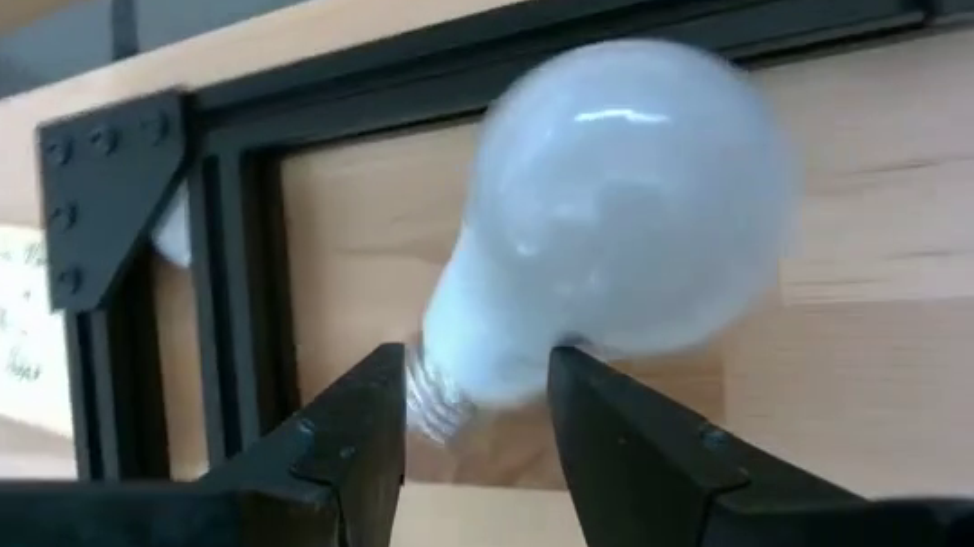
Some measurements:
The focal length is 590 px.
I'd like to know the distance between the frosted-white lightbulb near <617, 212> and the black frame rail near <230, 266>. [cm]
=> It's about 10.2 centimeters.
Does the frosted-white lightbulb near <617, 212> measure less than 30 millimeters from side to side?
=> no
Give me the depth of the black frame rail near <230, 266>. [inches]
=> Looks like 6.2 inches.
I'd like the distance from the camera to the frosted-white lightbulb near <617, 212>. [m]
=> It's roughly 0.097 meters from the lens.
